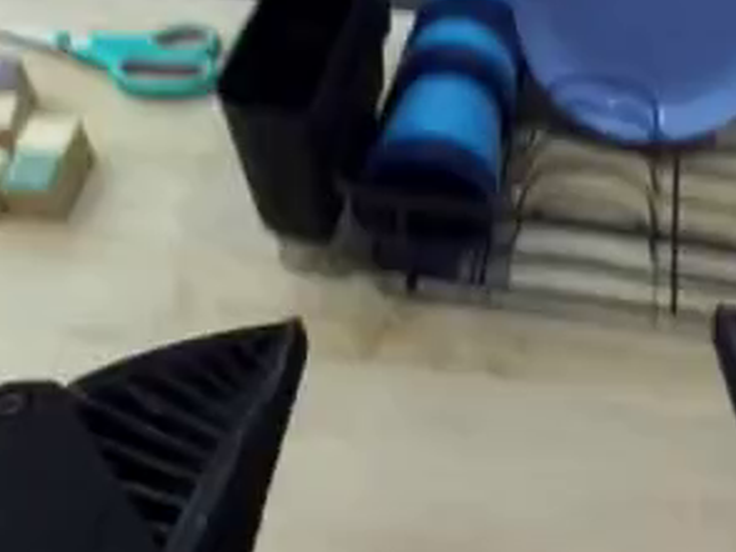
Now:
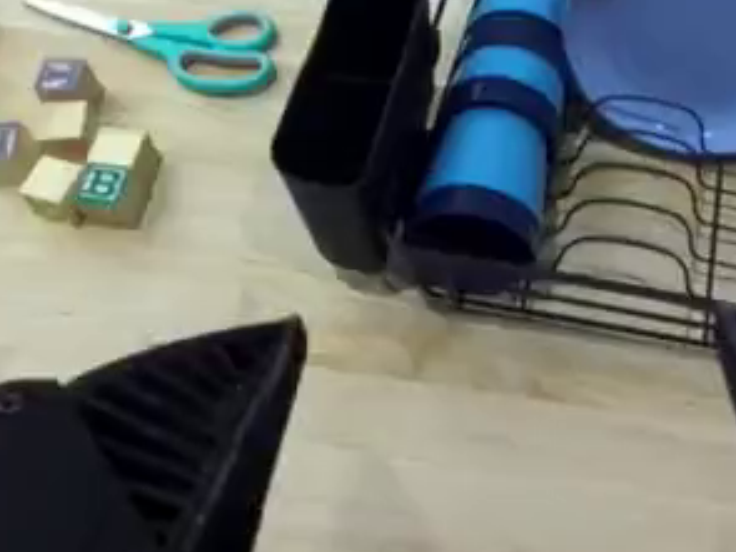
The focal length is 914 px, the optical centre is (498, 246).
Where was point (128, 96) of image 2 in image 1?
[63, 102]
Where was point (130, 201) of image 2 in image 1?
[60, 189]
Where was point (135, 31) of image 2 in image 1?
[74, 41]
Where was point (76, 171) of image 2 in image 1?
[1, 156]
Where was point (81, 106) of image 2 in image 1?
[11, 99]
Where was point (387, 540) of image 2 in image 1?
[338, 526]
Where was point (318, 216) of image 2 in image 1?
[263, 163]
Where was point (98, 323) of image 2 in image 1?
[17, 314]
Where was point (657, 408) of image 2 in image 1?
[628, 382]
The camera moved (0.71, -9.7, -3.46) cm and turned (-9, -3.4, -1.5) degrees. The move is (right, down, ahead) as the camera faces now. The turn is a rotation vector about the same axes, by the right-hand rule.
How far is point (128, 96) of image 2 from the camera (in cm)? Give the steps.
Match in image 1: (63, 102)
Lens distortion: small
Corrected for the turn = (63, 102) rotated by (9, 3.4, 1.5) degrees = (118, -55)
Shift in y = -55 - 96 = -151 px
Pixels from centre = -55 - 246 = -301 px
Depth = (focal length * move down - pixels from centre * move ahead) / shift = (914 * (-9.7) - (-301) * (-3.46)) / (-151) = (-8865.8 - 1041.46) / (-151) = -9907.26 / (-151) = 65.6 cm
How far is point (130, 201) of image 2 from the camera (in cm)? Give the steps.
Match in image 1: (60, 189)
Lens distortion: small
Corrected for the turn = (60, 189) rotated by (9, 3.4, 1.5) degrees = (119, 35)
Shift in y = 35 - 201 = -166 px
Pixels from centre = 35 - 246 = -211 px
Depth = (focal length * move down - pixels from centre * move ahead) / shift = (914 * (-9.7) - (-211) * (-3.46)) / (-166) = (-8865.8 - 730.06) / (-166) = -9595.86 / (-166) = 57.8 cm
